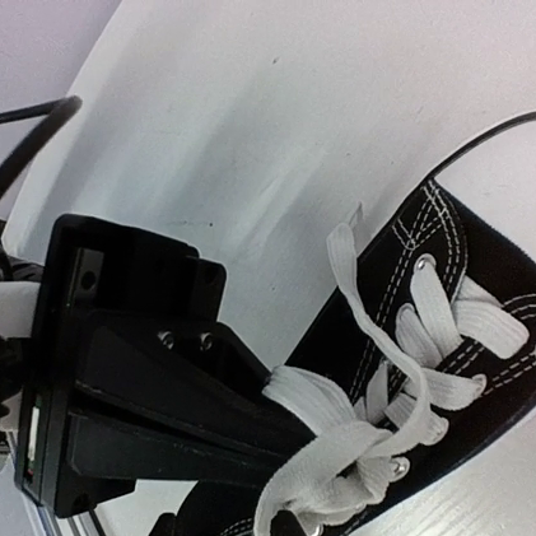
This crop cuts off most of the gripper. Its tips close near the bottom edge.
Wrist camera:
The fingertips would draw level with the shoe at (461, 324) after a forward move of 3 cm.
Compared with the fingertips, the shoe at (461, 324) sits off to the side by 6 cm right.
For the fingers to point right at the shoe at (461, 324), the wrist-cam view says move up.
